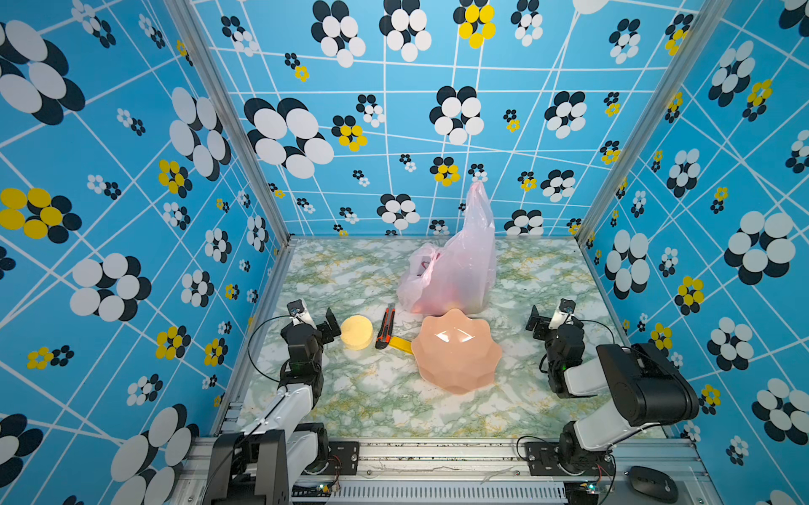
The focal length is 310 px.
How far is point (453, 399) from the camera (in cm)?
84.2
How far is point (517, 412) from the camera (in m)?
0.821
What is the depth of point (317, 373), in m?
0.687
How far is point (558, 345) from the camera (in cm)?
73.3
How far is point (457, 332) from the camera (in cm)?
95.3
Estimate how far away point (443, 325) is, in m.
0.948
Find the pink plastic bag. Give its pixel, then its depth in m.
(455, 275), 0.901 m
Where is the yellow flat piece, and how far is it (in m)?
(398, 343), 0.938 m
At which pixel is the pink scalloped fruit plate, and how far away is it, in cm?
(454, 352), 92.7 cm
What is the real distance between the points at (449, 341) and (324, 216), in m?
0.669
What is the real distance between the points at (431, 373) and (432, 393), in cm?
5.4
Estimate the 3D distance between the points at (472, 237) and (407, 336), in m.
0.365
